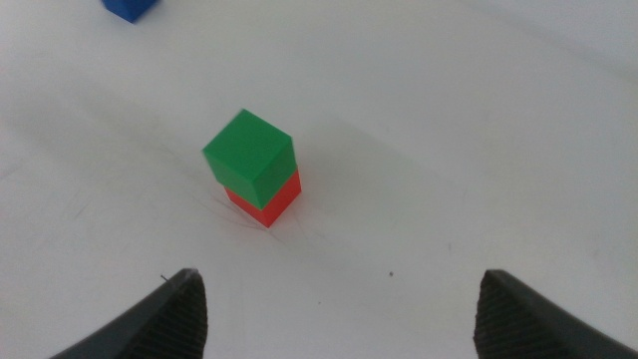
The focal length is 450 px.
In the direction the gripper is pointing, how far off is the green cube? Along the tool axis, the green cube sits beyond the tool tip by 23.4cm.
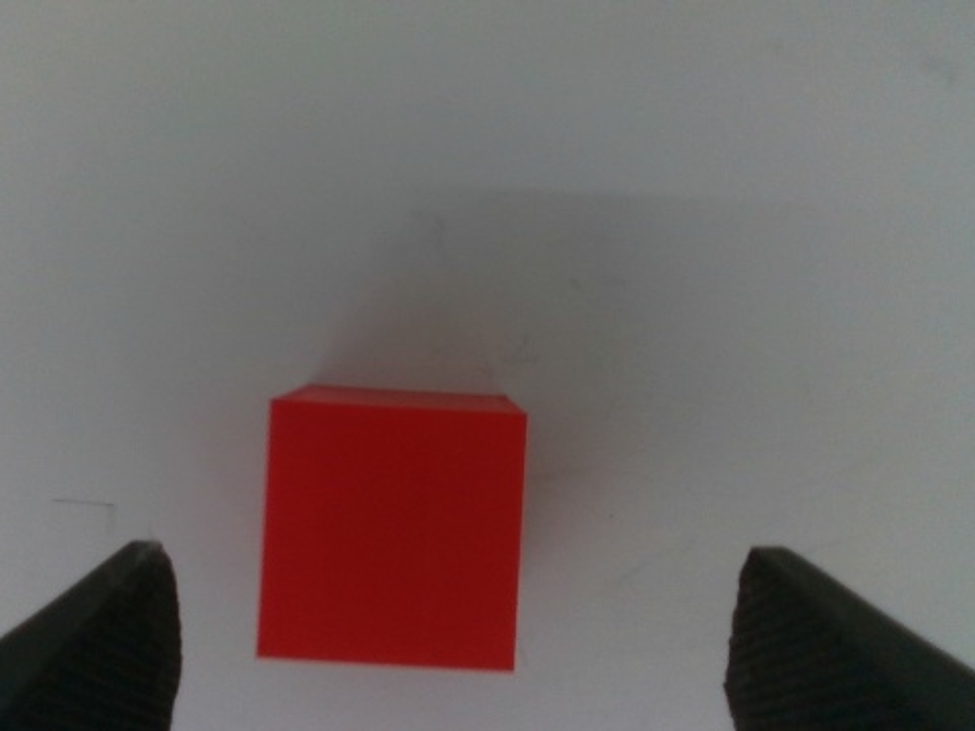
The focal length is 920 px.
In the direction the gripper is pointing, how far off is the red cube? Along the tool axis, the red cube sits beyond the tool tip by 5.4cm.
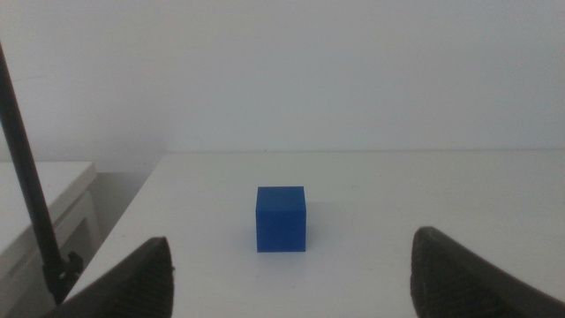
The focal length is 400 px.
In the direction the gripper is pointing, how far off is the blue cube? Along the tool axis, the blue cube sits beyond the tool tip by 27.0cm.
